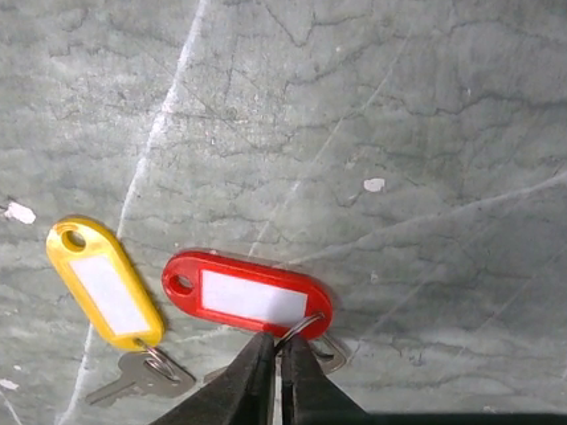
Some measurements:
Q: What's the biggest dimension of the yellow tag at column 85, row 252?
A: 4.6 cm.
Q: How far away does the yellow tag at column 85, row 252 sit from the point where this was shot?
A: 14.5 cm.
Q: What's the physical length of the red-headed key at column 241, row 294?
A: 4.8 cm.
